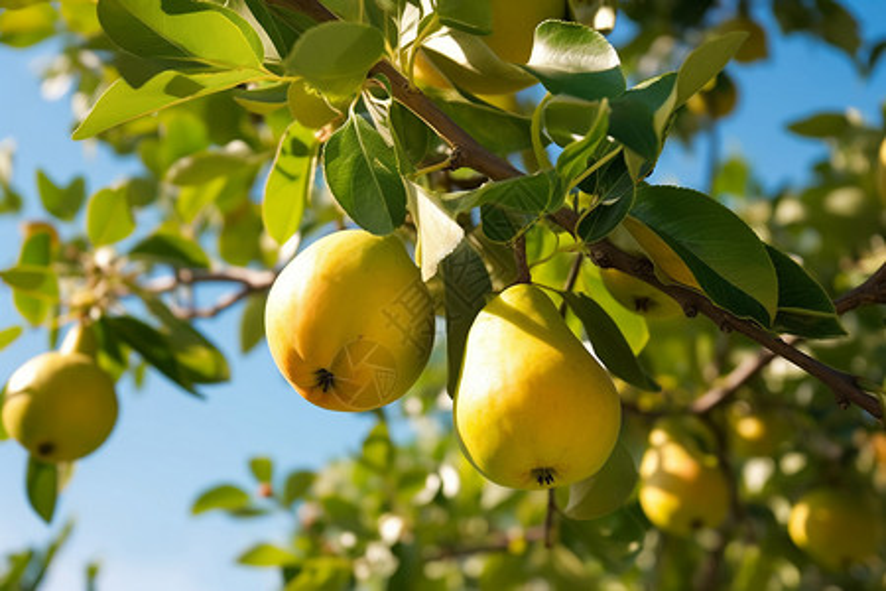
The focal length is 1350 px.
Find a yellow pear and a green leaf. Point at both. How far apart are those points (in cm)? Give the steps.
Yellow pear: at (532, 396), depth ~ 54.5 cm
Green leaf: at (156, 97), depth ~ 59.3 cm
Difference in the image plane ~ 20.6 cm
Depth difference = 59.3 - 54.5 = 4.8 cm
Total distance = sqrt(difference in the image plane**2 + depth difference**2) = sqrt(20.6**2 + 4.8**2) = 21.2 cm
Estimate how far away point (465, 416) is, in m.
0.560
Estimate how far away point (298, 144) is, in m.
0.696
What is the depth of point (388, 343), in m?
0.583
